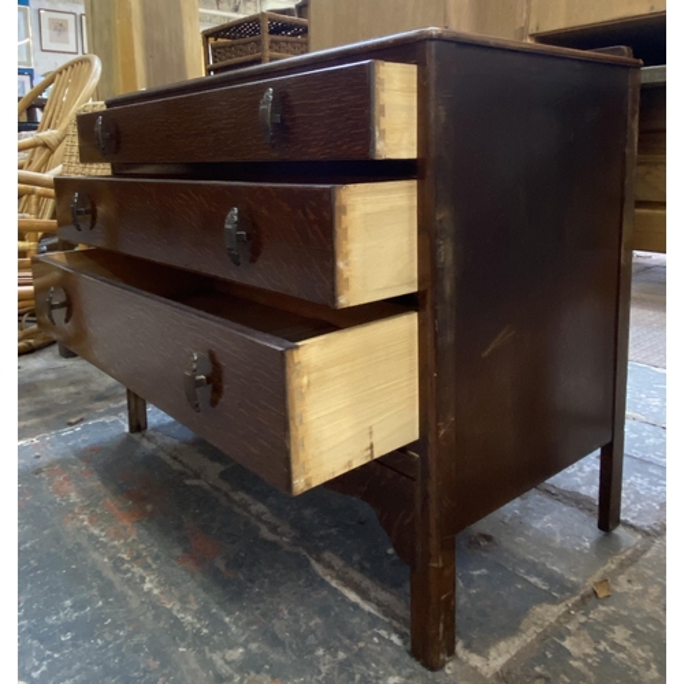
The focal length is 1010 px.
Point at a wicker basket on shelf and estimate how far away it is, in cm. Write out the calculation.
Location: (253, 41)
Opposite edges: (204, 52), (308, 30)
Size in pixels = √((308 - 204)² + (52 - 30)²) = 106 px
Real size ≈ 44.2 cm
Depth = focal length · real size / size in pixels = 1010 · 44.2 / 106 = 421.2 cm
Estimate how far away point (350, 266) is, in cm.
133.0
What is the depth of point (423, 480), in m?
1.47
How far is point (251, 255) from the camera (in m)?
1.47
